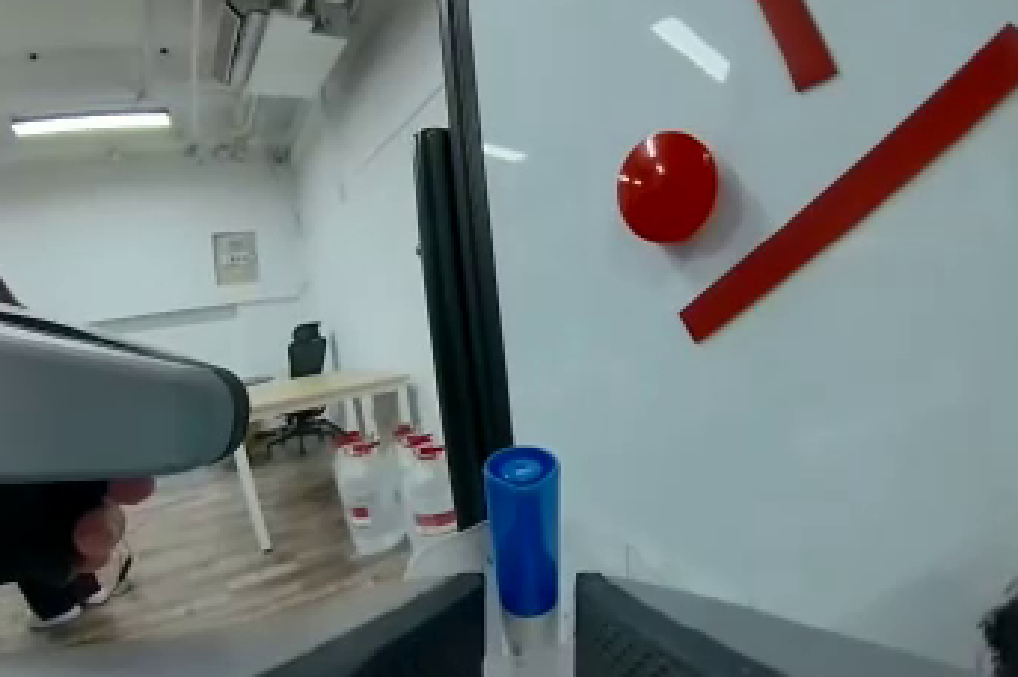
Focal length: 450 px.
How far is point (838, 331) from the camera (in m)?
0.089
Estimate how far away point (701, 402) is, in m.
0.119
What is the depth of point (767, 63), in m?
0.090
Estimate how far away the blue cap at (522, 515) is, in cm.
10.9
